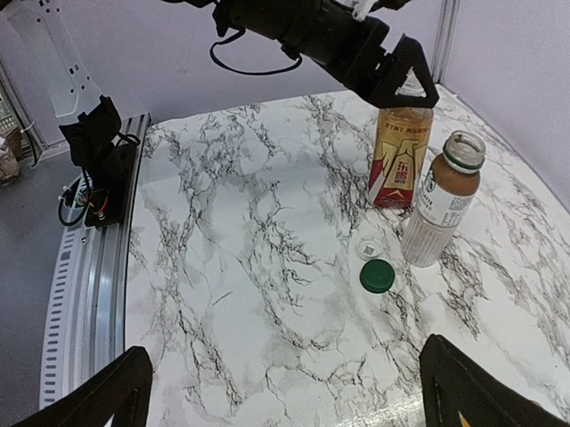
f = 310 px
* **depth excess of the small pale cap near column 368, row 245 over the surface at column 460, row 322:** 8 centimeters.
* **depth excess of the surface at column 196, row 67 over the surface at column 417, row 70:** 35 centimeters.
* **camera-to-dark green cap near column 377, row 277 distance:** 33 centimeters.
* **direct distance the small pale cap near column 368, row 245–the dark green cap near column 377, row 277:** 5 centimeters.
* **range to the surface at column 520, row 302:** 29 centimeters.
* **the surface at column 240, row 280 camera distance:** 35 centimeters.
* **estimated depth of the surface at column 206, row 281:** 35 centimeters.
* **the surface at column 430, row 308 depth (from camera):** 30 centimeters.
